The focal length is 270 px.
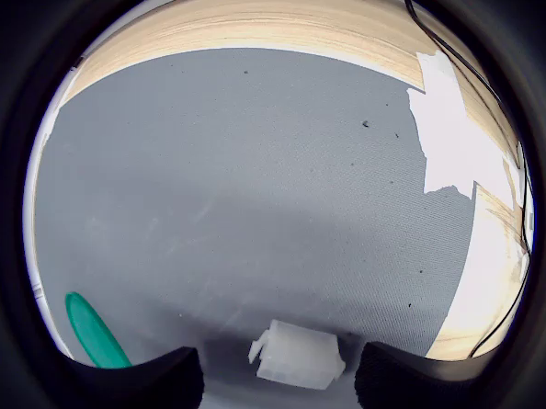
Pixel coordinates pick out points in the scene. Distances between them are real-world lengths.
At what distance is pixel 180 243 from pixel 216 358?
50mm

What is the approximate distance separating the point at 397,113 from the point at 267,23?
73 mm

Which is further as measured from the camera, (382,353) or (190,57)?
(190,57)

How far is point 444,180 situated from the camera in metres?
0.08

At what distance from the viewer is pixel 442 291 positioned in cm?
7.5

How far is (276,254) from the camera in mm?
83

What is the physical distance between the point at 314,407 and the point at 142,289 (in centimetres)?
9.6

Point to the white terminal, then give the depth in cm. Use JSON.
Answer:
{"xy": [297, 356], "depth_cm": 6.4}

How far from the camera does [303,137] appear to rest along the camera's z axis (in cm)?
8.4

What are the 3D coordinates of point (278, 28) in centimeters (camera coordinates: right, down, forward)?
(0.2, -8.2, 8.7)

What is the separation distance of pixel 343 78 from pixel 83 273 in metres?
0.16

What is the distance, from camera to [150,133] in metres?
0.09

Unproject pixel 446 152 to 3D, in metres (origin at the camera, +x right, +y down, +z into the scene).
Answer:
(0.069, -0.022, 0.077)

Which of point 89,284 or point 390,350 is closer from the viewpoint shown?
point 390,350

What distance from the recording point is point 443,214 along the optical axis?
7.6cm

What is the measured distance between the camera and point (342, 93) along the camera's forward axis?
0.271 ft

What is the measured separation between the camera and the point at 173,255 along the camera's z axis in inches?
3.46
